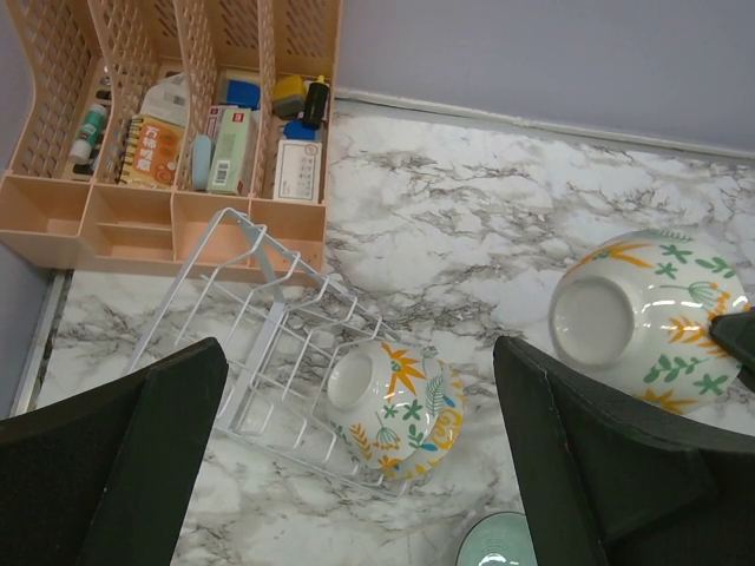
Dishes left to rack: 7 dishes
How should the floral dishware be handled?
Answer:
Grip it gently, as it may be breakable.
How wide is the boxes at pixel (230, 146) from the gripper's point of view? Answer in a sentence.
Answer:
The estimated width of the boxes at pixel (230, 146) is 4.1 centimetres.
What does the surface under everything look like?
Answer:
White and grey marble-patterned surface
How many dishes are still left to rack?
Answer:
7 dishes
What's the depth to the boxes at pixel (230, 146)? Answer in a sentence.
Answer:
The distance between the camera and the boxes at pixel (230, 146) comes out to 52.9 centimetres.
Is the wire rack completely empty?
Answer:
No, there is patterned dishware in it.
